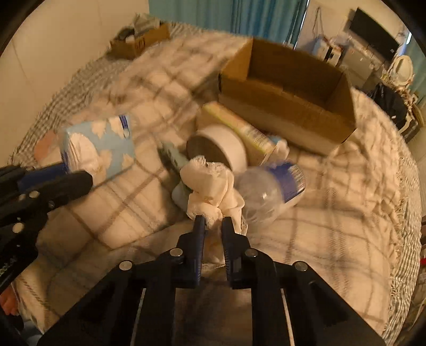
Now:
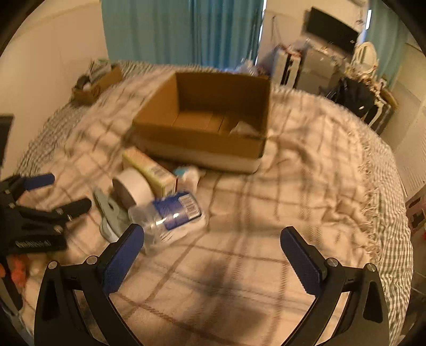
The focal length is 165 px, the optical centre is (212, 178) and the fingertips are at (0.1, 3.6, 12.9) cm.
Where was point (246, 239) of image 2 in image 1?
[336, 217]
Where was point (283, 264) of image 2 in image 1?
[367, 242]
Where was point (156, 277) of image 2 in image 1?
[279, 255]
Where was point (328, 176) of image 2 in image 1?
[379, 175]
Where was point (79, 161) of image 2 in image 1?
[137, 108]
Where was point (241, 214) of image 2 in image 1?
[328, 194]
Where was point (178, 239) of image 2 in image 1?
[281, 212]
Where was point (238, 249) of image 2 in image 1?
[336, 226]
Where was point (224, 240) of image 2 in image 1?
[321, 216]
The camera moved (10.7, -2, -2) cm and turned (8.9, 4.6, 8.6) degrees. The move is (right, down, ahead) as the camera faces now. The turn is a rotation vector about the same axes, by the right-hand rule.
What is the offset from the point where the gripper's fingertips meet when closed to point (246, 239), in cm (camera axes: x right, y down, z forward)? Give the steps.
In image 1: (336, 217)
Lens distortion: too large to triangulate
Estimated depth ≈ 17.6 cm
Right of the camera ≈ 3.8 cm
Down from the camera ≈ 7.0 cm
From the fingertips = (right, down, depth) − fingertips = (3.8, 7.0, 17.6) − (0.1, 3.6, 12.9) = (3.7, 3.4, 4.7) cm
Would the fingertips close on that exact spot? no
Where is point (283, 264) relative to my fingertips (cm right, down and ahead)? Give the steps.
In image 1: (367, 242)
Lens distortion: too large to triangulate
Estimated depth ≈ 13.6 cm
Right of the camera ≈ 7.1 cm
Down from the camera ≈ 8.6 cm
From the fingertips = (right, down, depth) − fingertips = (7.1, 8.6, 13.6) − (0.1, 3.6, 12.9) = (7.0, 5.0, 0.7) cm
Would the fingertips close on that exact spot? no
